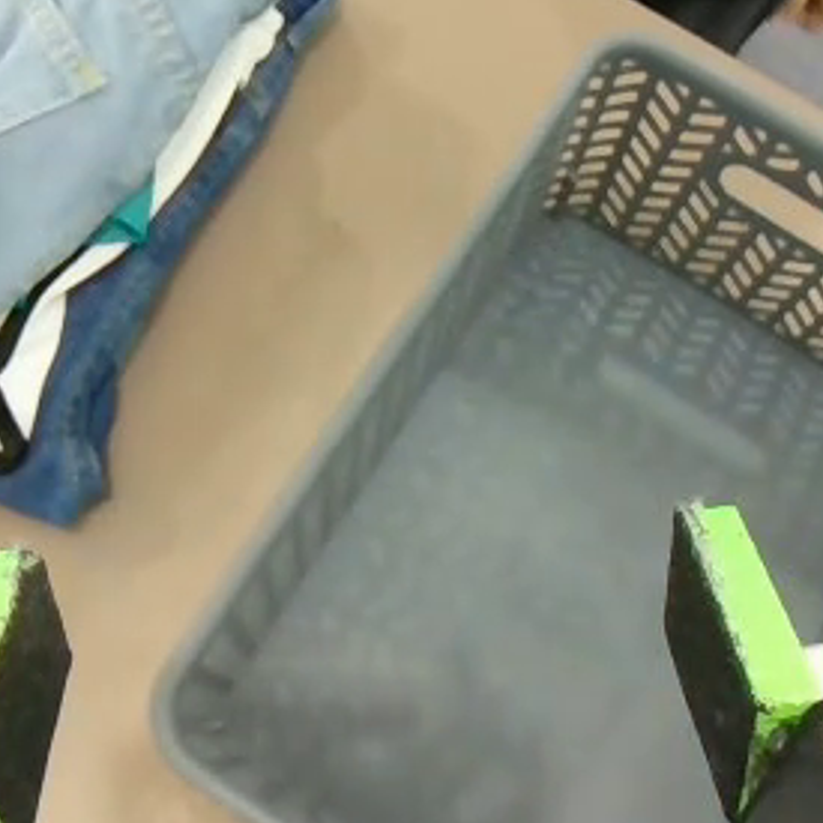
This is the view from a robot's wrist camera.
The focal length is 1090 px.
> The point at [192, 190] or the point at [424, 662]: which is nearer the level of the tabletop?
the point at [424, 662]
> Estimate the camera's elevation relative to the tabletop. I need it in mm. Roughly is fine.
432 millimeters
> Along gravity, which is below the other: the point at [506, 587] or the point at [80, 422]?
the point at [506, 587]
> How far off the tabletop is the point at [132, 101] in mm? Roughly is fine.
94 millimeters
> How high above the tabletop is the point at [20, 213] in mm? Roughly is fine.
85 millimeters
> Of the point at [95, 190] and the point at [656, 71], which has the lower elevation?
the point at [95, 190]
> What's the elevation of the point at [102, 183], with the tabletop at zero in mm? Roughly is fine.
80 millimeters
